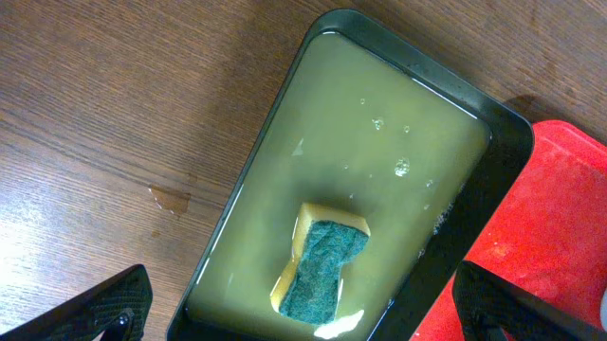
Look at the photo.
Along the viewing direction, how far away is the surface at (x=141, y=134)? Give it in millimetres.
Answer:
roughly 219mm
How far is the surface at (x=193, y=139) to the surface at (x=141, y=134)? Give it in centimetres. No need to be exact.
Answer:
roughly 4cm
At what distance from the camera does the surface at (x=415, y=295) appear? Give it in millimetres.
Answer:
roughly 270mm
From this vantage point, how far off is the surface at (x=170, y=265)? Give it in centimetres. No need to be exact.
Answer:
roughly 25cm
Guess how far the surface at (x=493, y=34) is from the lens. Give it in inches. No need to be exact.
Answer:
roughly 10in
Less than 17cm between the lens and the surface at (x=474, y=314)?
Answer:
yes
